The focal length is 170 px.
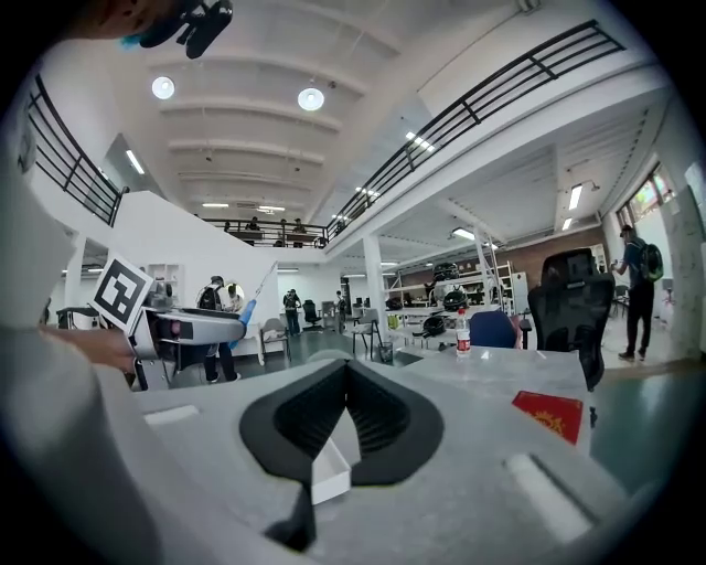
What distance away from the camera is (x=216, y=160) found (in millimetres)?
4034

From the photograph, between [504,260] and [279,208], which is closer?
[504,260]

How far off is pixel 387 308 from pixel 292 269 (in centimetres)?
354.0

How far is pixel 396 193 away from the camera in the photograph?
99.33 inches

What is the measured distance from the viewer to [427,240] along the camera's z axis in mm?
4634

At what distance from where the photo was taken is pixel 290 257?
16.147ft

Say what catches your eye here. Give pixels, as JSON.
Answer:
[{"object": "box", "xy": [332, 476]}]

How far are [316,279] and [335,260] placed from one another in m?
0.939

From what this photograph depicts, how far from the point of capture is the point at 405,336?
268.0 centimetres

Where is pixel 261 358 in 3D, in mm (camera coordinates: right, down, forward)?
(-1592, 1427, 2653)

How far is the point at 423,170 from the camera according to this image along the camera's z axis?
6.598 ft

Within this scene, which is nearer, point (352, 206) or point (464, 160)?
point (464, 160)

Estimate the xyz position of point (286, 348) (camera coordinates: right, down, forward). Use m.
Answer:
(-1.358, 1.468, 3.281)

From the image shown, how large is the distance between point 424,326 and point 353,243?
8.164ft

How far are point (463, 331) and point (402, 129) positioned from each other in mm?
5656

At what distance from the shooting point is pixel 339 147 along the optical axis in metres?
4.473

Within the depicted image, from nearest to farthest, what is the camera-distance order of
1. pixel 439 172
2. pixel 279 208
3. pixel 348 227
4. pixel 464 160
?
pixel 464 160 → pixel 439 172 → pixel 348 227 → pixel 279 208

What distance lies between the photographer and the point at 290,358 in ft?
9.721
